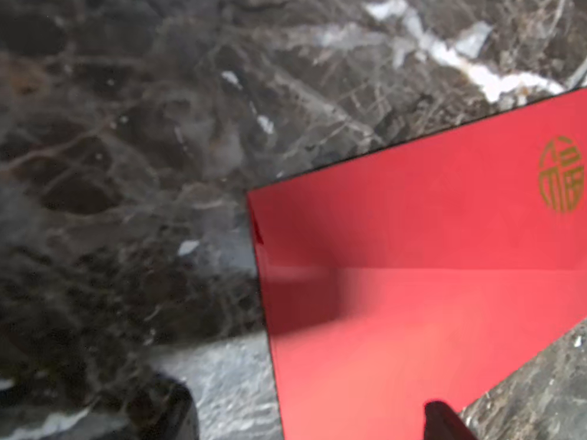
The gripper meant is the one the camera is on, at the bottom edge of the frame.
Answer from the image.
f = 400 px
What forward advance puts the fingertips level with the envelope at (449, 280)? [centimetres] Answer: Around 4.5 cm to go.
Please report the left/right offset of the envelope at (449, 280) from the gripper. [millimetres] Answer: 50 mm to the right, approximately.
